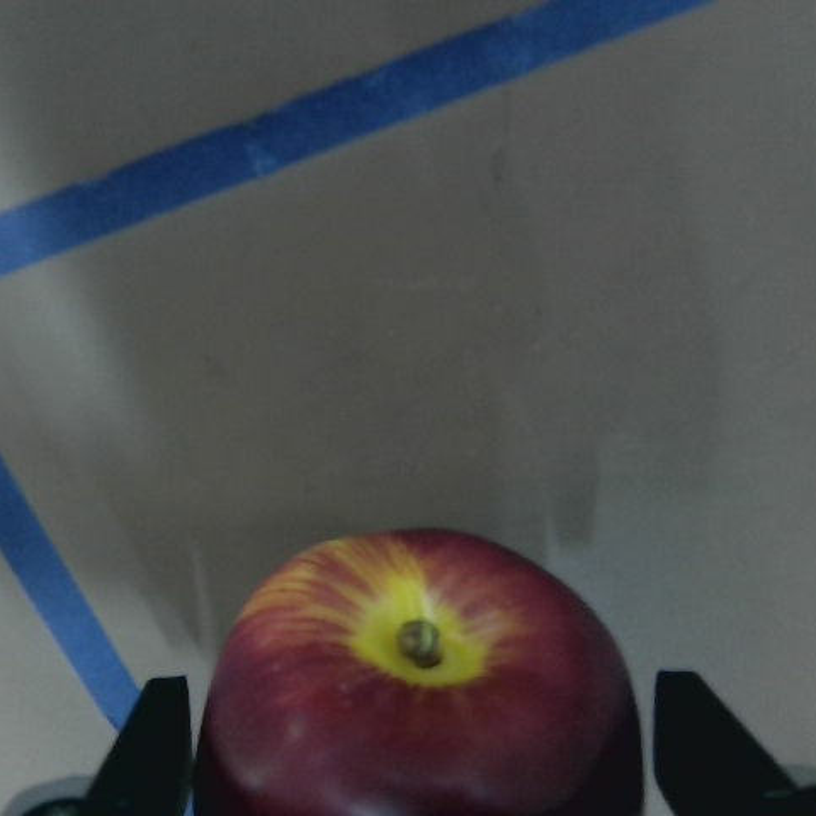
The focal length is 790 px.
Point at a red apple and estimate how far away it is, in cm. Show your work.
Position in the image: (410, 672)
Edge pixels: (215, 673), (626, 673)
Apparent size = 626 - 215 = 411 px
Actual size: about 7.3 cm
Distance = focal length * actual size / apparent size = 790 * 7.3 / 411 = 14.0 cm
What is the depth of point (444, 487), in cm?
16.7
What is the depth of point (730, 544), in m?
0.175
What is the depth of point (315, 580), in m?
0.145
